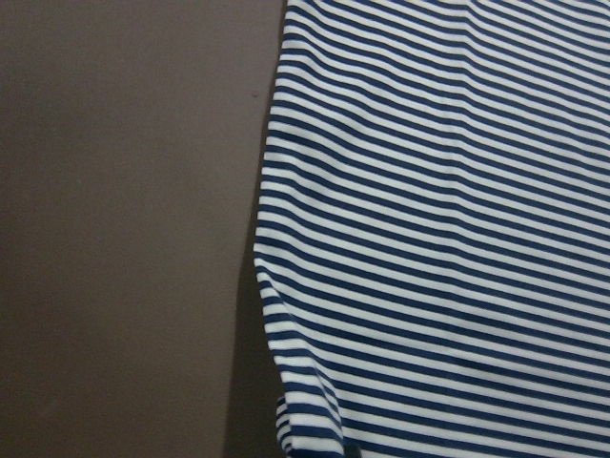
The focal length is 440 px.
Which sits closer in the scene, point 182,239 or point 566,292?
point 182,239

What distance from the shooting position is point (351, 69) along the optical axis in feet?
0.700

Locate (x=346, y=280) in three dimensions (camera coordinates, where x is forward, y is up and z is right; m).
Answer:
(0.191, -0.021, 0.018)

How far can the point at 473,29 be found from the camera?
23.9 cm

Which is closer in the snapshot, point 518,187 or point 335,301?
point 335,301

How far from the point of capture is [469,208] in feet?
0.703

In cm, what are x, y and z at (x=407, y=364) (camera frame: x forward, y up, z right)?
(19.0, -5.7, 4.4)

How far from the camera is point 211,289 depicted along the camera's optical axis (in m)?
0.170

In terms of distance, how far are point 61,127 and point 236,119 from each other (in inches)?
2.64

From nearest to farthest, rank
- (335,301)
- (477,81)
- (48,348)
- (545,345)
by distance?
(48,348) < (335,301) < (545,345) < (477,81)

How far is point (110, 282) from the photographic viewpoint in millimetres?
164

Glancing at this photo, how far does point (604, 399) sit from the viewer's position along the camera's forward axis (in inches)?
8.31

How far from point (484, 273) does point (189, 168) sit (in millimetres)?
142

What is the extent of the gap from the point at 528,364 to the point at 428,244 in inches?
2.85

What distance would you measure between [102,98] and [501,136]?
188 millimetres

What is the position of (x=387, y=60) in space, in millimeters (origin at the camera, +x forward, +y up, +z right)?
(222, 86, 41)

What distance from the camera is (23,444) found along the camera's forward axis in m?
0.149

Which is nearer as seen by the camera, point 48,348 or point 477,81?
point 48,348

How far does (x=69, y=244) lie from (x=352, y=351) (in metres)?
0.117

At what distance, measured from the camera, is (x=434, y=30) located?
0.771 feet

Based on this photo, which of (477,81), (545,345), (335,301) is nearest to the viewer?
(335,301)

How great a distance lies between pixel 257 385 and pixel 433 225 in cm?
10.7

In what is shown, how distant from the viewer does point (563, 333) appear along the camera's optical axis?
21.3 cm
